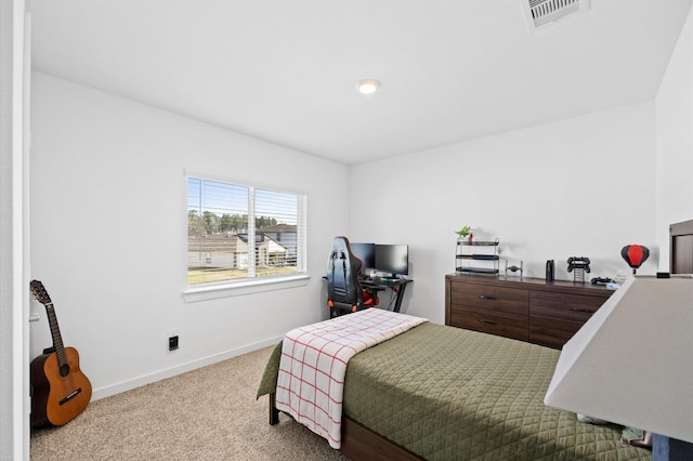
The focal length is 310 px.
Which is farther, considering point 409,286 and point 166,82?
point 409,286

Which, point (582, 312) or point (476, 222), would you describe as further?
point (476, 222)

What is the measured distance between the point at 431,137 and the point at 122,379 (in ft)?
12.6

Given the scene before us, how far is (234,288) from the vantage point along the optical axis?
11.0 feet

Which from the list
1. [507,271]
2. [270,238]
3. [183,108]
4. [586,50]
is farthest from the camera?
[270,238]

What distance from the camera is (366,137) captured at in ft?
11.8

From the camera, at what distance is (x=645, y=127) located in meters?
2.63

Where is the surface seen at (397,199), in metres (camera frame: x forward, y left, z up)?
(4.32, -0.72, 0.43)

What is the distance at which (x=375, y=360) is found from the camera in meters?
1.74

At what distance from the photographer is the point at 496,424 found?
1222 mm

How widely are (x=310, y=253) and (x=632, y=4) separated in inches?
144

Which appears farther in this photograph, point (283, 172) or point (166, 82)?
point (283, 172)

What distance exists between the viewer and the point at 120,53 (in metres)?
1.98

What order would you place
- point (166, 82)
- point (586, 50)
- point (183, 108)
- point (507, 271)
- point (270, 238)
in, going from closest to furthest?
point (586, 50)
point (166, 82)
point (183, 108)
point (507, 271)
point (270, 238)

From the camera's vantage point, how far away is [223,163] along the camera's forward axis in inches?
130

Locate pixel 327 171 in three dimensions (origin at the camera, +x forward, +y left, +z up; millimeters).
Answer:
(4551, 281, 874)

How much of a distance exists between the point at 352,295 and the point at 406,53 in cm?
238

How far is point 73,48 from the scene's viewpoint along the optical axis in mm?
1931

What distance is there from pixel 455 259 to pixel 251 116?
278 cm

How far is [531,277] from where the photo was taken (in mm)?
3195

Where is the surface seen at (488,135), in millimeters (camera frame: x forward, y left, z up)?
(3508, -1625, 1081)

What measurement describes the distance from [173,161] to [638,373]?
11.0 ft

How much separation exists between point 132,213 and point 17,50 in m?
2.55
